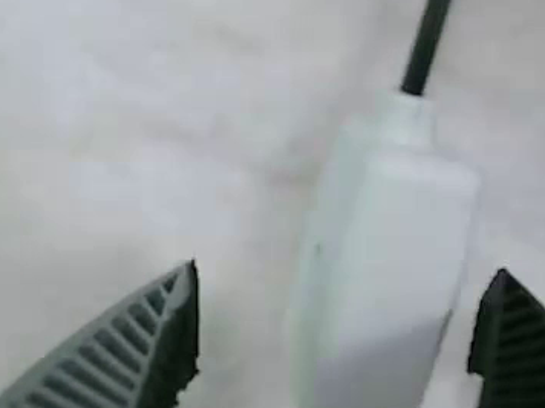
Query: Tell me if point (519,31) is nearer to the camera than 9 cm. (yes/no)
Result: no
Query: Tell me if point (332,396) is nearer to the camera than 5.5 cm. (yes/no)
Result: no
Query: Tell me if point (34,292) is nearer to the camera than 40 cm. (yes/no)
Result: yes
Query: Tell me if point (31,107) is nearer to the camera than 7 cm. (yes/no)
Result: no
